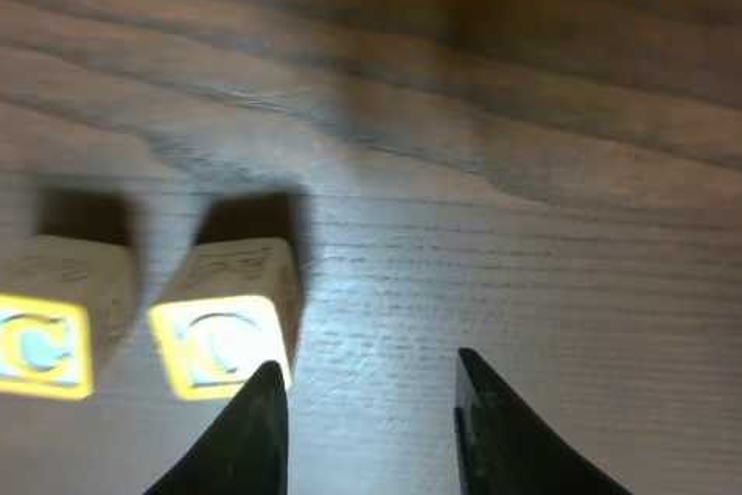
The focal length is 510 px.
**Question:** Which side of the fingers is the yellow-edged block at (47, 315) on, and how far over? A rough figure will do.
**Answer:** From here, 3 in to the left.

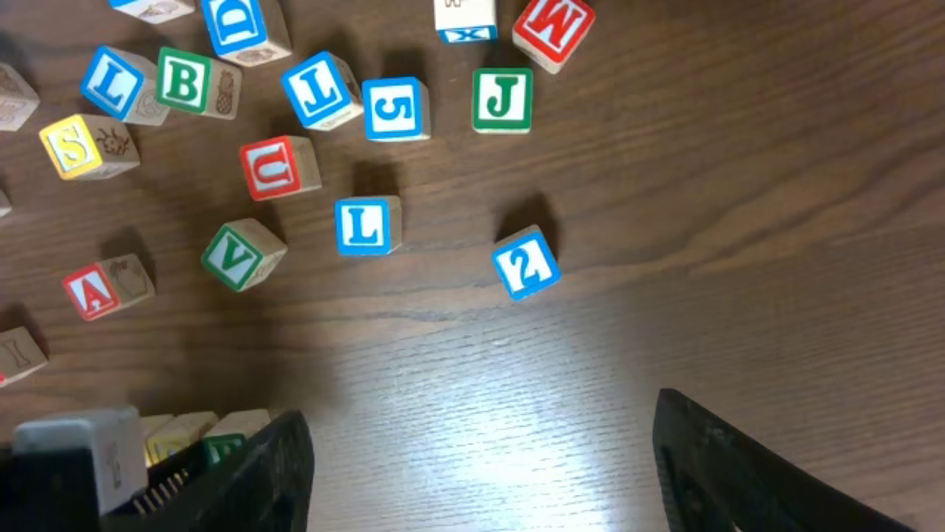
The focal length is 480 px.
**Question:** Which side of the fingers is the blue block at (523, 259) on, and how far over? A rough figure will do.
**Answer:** From here, 1 in to the right.

